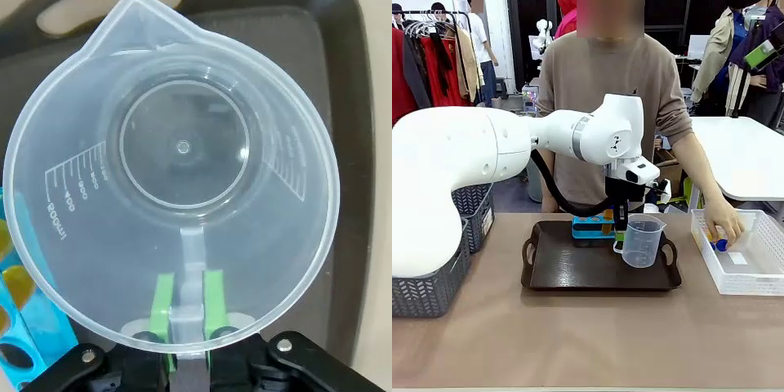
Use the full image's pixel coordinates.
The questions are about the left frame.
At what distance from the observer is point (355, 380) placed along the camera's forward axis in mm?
82

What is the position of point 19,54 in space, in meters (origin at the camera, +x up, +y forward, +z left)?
(0.091, 0.193, 0.110)

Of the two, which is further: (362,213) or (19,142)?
(362,213)

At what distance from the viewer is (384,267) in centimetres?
26.5

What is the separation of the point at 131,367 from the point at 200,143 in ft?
0.416

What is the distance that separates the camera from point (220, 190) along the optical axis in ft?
0.653

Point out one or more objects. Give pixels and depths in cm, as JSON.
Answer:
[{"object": "tray", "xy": [343, 106], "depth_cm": 20.6}]

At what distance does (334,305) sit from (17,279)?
235 mm

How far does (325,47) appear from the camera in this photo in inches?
7.88

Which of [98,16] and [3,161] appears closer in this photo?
[98,16]

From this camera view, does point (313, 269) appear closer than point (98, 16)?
Yes

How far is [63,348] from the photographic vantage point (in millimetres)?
237

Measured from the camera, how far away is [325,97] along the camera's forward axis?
0.699 ft

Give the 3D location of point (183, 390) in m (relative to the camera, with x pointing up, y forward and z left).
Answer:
(-0.178, 0.294, 0.008)

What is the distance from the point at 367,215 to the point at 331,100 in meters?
0.077

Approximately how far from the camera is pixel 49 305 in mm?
231

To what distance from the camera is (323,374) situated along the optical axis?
0.086 metres

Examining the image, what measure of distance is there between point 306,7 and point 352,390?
0.199 m
